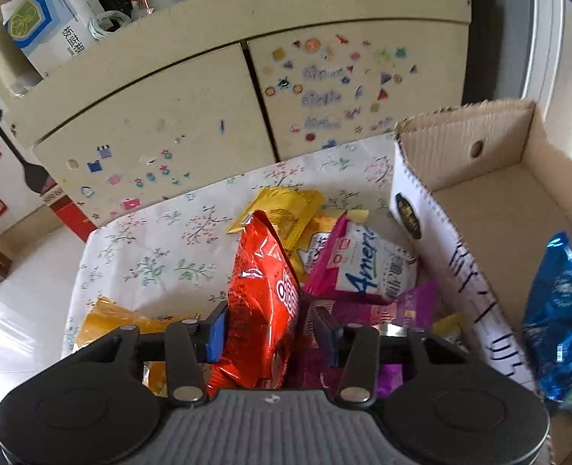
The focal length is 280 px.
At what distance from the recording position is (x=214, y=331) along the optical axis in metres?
0.10

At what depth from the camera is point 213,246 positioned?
0.865 feet

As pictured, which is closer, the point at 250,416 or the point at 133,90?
the point at 250,416

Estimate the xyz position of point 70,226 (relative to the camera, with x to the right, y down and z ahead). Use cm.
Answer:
(-48.9, -2.0, 50.8)

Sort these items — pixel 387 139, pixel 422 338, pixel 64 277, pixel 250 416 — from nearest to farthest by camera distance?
1. pixel 250 416
2. pixel 422 338
3. pixel 387 139
4. pixel 64 277

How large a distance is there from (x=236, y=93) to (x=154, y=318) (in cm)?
22.4

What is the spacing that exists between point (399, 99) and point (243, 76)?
0.18 metres

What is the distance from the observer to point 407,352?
0.256 ft

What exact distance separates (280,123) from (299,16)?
12.0 cm

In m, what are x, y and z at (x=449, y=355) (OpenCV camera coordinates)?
(0.050, 0.036, 0.069)

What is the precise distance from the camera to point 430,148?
193 millimetres

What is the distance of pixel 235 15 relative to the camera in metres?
0.19

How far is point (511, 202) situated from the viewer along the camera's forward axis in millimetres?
208

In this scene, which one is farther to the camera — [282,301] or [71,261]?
[71,261]

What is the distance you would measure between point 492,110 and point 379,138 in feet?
0.50

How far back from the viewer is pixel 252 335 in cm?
12.1

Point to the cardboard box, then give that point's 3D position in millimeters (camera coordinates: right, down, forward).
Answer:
(509, 222), at (203, -12, 197)

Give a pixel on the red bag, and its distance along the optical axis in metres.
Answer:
(262, 309), 0.125 metres

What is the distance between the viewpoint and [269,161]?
32.1 cm
